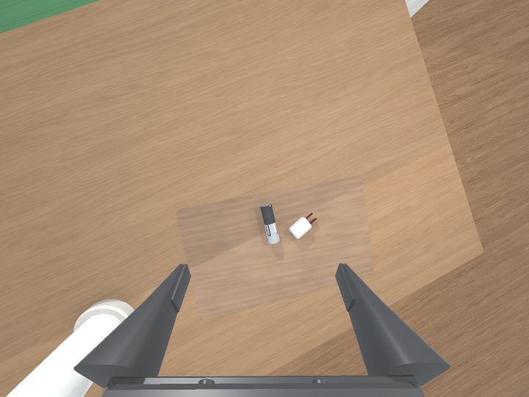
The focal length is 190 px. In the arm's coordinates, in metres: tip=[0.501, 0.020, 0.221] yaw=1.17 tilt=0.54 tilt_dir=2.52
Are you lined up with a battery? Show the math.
Battery: at (270, 223)
Going straight down, the gripper lands at: (245, 210)
Offset right in the picture ≈ 0.043 m
Offset up in the picture ≈ -0.021 m
Picture right, in the arm's axes = (cos(yaw), sin(yaw)) = (cos(1.17), sin(1.17)) = (0.390, 0.921)
Picture up, in the arm's axes = (-sin(yaw), cos(yaw)) = (-0.921, 0.390)
Move = offset right · picture right + offset up · picture up = 0.043 · (0.390, 0.921) + (-0.021) · (-0.921, 0.390) = (0.036, 0.031) m
New position = tip + move = (0.501, 0.020) + (0.036, 0.031) = (0.537, 0.051) m
Length of the move = √(0.036² + 0.031²) = 0.048 m
Lined up (within 0.02 m)? 0.048 ≥ 0.02, so no
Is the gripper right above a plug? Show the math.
Plug: at (301, 226)
Going straight down, the gripper lands at: (245, 210)
Offset right in the picture ≈ 0.101 m
Offset up in the picture ≈ -0.029 m
Picture right, in the arm's axes = (cos(yaw), sin(yaw)) = (cos(1.17), sin(1.17)) = (0.390, 0.921)
Picture up, in the arm's axes = (-sin(yaw), cos(yaw)) = (-0.921, 0.390)
Move = offset right · picture right + offset up · picture up = 0.101 · (0.390, 0.921) + (-0.029) · (-0.921, 0.390) = (0.066, 0.082) m
New position = tip + move = (0.501, 0.020) + (0.066, 0.082) = (0.567, 0.102) m
Length of the move = √(0.066² + 0.082²) = 0.105 m
Lined up (within 0.02 m)? 0.105 ≥ 0.02, so no
